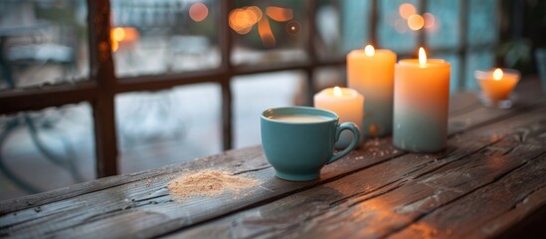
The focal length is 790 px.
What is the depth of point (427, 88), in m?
1.022
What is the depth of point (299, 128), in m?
0.892
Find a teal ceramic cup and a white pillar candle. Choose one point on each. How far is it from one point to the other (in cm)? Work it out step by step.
Teal ceramic cup: pixel (302, 140), depth: about 89.7 cm
White pillar candle: pixel (421, 104), depth: about 102.6 cm
Gap across the image: about 16.4 cm
Depth gap = 102.6 - 89.7 = 12.9 cm
Total distance = sqrt(gap across the image^2 + depth gap^2) = sqrt(16.4^2 + 12.9^2) = 20.9 cm
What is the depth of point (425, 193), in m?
0.893
